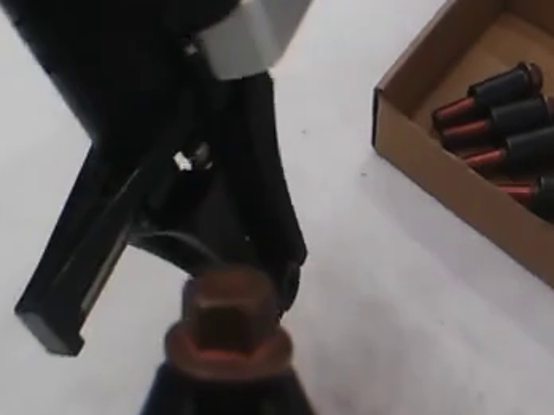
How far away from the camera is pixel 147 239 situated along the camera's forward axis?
0.263 m

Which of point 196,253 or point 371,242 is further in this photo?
point 371,242

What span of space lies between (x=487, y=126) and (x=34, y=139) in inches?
10.89

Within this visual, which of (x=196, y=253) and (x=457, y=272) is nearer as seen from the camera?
(x=196, y=253)

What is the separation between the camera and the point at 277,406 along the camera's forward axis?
0.108 meters

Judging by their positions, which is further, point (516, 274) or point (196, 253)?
point (516, 274)

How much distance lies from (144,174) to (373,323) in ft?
0.681

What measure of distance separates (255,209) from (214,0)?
78 mm

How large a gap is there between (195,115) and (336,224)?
22.3 centimetres

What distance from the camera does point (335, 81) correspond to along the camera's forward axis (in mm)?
522

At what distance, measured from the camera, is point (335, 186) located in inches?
18.50

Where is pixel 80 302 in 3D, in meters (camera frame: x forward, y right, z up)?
(0.239, -0.059, -0.029)

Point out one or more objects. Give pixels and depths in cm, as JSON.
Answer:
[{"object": "cardboard box", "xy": [483, 207], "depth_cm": 42.8}]

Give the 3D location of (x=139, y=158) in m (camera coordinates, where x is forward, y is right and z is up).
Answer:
(0.238, -0.041, 0.015)

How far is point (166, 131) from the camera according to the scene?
0.238 meters

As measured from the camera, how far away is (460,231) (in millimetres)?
446

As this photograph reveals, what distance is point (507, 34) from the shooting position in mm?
518

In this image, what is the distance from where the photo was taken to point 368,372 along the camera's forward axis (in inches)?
15.66
